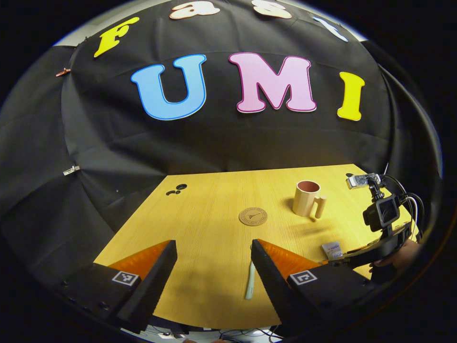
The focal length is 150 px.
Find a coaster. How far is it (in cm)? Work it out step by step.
Pixel: (253, 216)
Opposite edges: (238, 216), (267, 216)
Size in the image = 267 − 238 = 29 px
Physical size ≈ 9.0 cm
Depth = focal length × physical size / size in the image = 150 × 9.0 / 29 = 46.6 cm
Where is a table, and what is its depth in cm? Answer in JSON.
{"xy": [204, 224], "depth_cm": 44.3}
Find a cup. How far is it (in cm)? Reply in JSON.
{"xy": [306, 198], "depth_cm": 36.4}
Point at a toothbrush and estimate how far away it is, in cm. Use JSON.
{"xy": [251, 281], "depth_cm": 23.6}
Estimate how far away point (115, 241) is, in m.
0.369
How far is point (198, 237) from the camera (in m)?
0.393
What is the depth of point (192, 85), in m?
0.502
